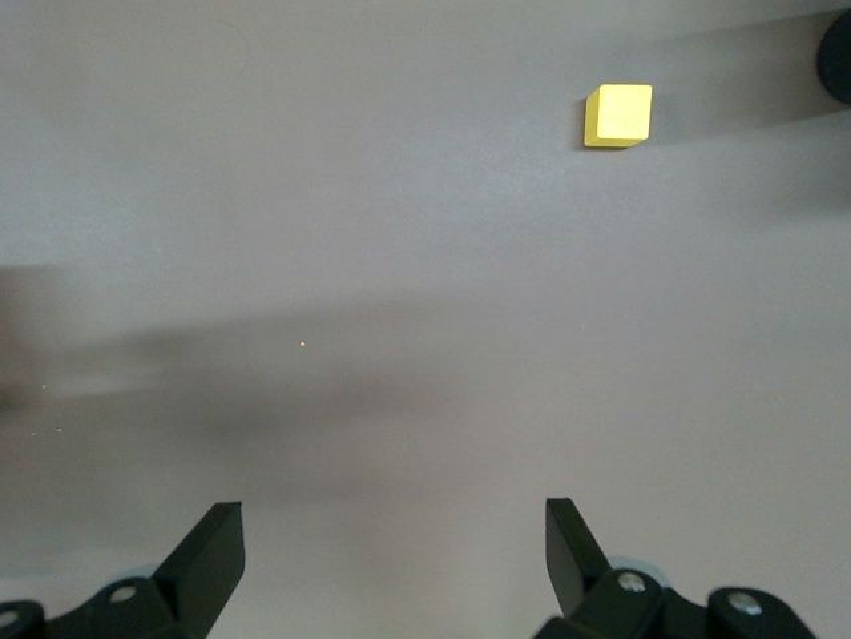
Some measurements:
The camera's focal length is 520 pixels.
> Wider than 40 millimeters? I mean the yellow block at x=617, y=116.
yes
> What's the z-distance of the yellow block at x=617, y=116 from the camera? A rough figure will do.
488 millimeters
